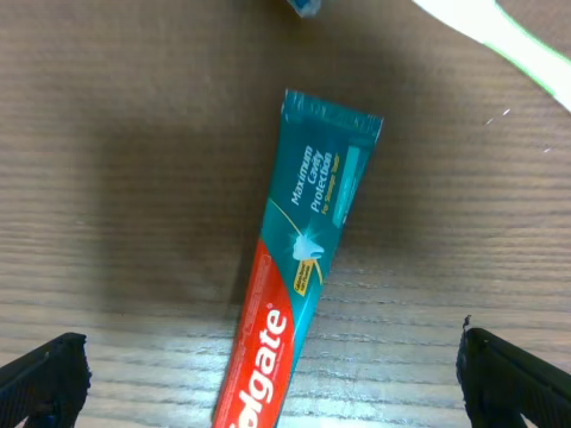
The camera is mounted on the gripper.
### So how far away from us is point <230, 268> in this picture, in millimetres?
140

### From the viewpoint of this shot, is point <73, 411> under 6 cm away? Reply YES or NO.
NO

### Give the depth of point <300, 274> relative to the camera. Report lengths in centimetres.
12.5

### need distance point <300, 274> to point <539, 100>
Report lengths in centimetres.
10.5

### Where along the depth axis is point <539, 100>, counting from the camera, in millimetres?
140

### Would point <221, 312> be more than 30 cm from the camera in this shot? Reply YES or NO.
NO

